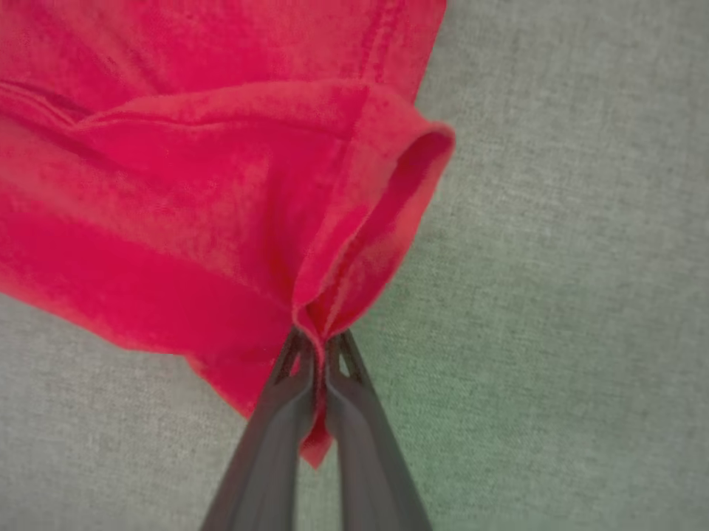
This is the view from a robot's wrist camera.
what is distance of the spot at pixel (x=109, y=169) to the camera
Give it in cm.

The camera is 9.7 centimetres from the spot at pixel (x=109, y=169).

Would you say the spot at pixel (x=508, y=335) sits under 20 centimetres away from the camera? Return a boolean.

true

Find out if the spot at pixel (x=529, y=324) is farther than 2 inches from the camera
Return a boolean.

true

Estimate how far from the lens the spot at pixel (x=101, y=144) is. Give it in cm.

Approximately 9.7 centimetres.

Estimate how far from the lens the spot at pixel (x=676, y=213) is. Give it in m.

0.116 metres.

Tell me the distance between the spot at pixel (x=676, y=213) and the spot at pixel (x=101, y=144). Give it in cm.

Approximately 17.1 centimetres.

